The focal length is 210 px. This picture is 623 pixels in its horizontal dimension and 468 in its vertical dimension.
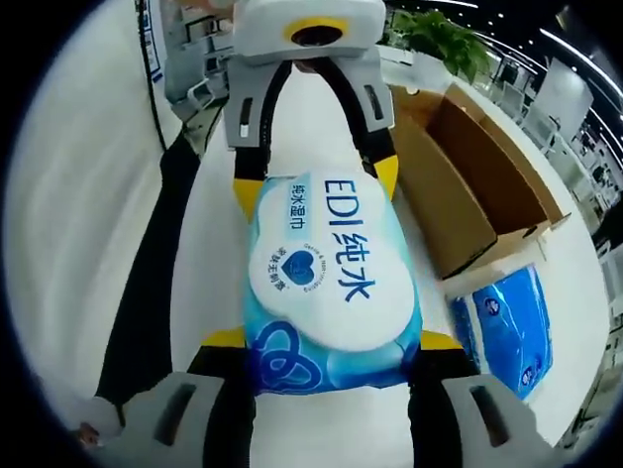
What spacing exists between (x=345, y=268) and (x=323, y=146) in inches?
10.27

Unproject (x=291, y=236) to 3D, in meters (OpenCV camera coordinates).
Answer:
(-0.009, 0.001, 0.097)

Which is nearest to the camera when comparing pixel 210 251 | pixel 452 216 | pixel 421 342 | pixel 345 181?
pixel 421 342

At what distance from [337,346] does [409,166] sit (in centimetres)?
22.2

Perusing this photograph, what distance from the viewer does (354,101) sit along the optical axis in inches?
4.62

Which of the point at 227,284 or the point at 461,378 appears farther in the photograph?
the point at 227,284

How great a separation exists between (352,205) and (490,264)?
234mm

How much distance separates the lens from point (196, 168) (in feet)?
0.963

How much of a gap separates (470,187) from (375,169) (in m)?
0.246

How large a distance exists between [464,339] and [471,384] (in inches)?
6.27

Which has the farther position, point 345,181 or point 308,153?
point 308,153

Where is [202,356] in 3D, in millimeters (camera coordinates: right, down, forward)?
(-47, 50, 68)

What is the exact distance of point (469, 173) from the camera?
259mm

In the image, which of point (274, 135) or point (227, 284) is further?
point (274, 135)

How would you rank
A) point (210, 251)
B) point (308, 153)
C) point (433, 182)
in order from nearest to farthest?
point (433, 182), point (210, 251), point (308, 153)

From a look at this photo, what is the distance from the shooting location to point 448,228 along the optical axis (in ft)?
0.560

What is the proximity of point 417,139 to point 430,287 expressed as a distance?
0.161 metres

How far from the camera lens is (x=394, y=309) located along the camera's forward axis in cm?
7.7

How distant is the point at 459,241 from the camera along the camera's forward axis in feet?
0.514

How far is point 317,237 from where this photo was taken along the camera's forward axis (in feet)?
0.317

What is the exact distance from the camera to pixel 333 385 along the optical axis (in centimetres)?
7.3

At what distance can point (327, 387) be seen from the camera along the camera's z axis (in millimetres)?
73

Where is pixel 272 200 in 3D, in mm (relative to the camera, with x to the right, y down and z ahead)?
(-21, -18, 111)
